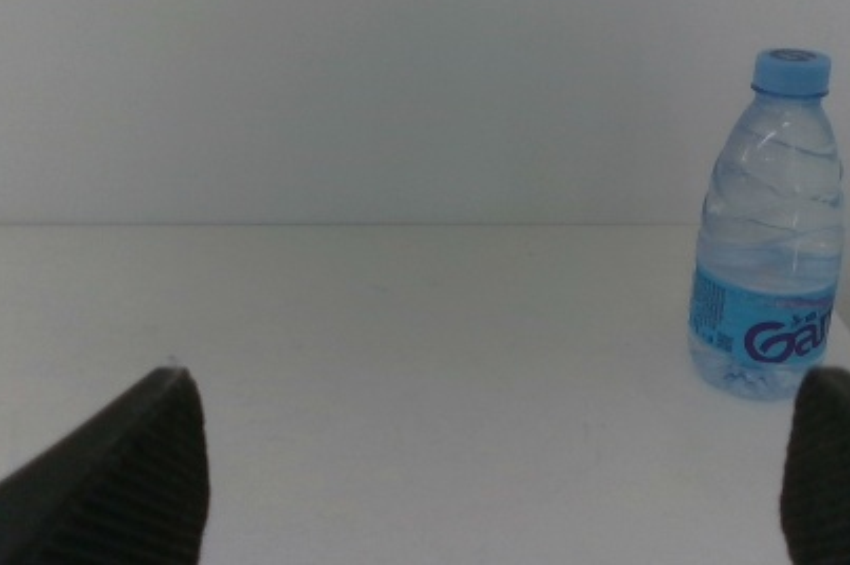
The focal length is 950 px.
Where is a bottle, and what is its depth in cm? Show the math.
Position in the image: (773, 235)
Edges: (751, 396), (794, 49)
Apparent span = sqrt((794 - 751)^2 + (396 - 49)^2) = 350 px
True span: about 16.6 cm
Distance from the camera = focal length * true span / apparent span = 950 * 16.6 / 350 = 45.1 cm
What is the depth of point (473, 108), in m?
0.630
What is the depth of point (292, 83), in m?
0.626
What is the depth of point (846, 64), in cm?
61.2
